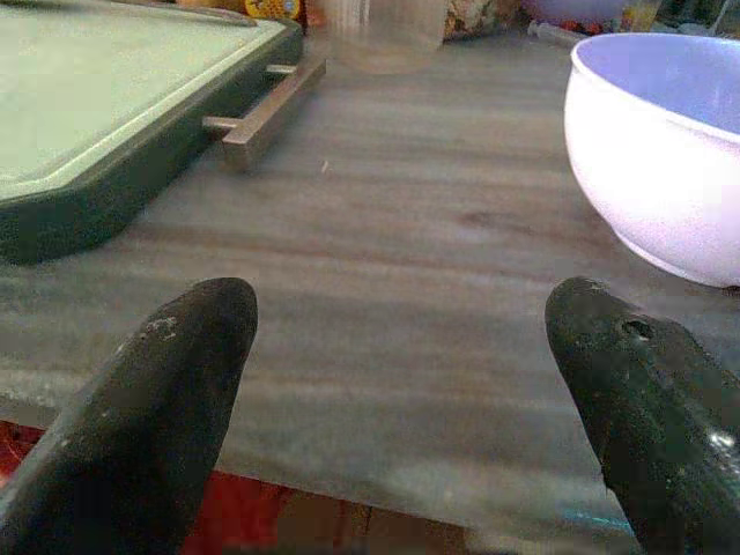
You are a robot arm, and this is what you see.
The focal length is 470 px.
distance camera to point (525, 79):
34.0 centimeters
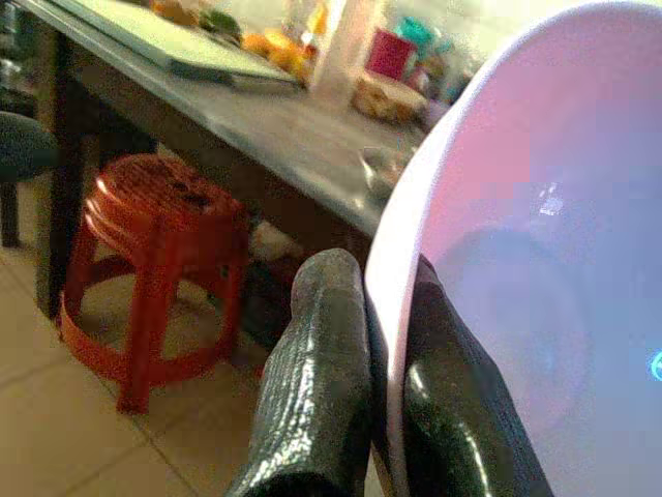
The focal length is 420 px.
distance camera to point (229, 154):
48.7 centimeters
